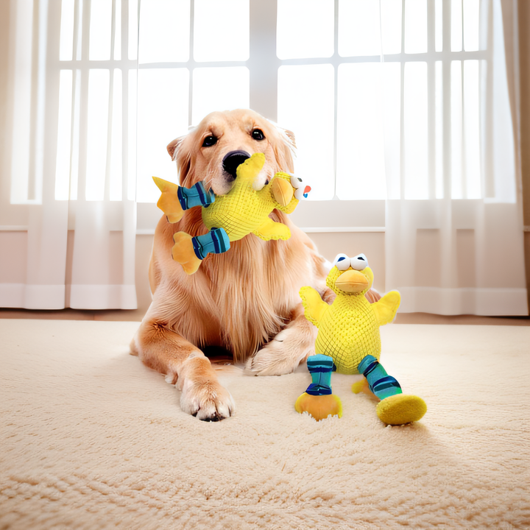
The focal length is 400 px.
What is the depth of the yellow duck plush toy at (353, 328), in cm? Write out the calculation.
Opposite edges: (339, 254), (339, 415)
Actual size ≈ 33.1 cm
Size in the image = 415 - 254 = 161 px
Distance from the camera = focal length * actual size / size in the image = 400 * 33.1 / 161 = 82.2 cm
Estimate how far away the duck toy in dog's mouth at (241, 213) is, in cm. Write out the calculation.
Opposite edges: (168, 221), (303, 183)
Actual size ≈ 29.5 cm
Size in the image = sqrt((303 - 168)^2 + (221 - 183)^2) = 140 px
Distance from the camera = focal length * actual size / size in the image = 400 * 29.5 / 140 = 84.3 cm
